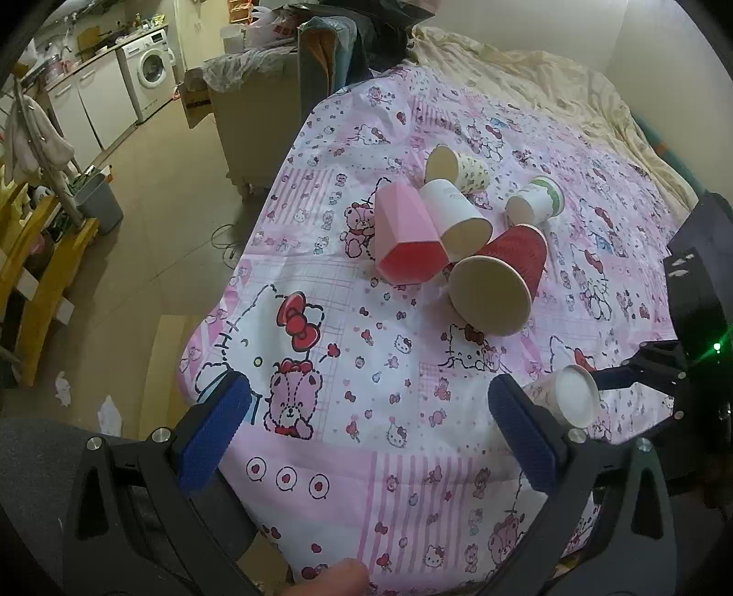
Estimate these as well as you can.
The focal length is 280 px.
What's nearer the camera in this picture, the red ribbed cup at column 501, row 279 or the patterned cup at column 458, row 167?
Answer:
The red ribbed cup.
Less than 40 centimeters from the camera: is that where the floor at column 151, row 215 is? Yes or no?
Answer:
No.
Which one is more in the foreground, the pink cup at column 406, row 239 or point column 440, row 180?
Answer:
The pink cup at column 406, row 239.
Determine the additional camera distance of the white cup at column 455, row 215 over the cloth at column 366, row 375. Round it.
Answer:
5 centimeters.
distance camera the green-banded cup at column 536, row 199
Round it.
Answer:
33 centimeters.
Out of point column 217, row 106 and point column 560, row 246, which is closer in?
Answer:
Point column 560, row 246.
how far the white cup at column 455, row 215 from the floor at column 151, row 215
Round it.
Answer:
131 centimeters.
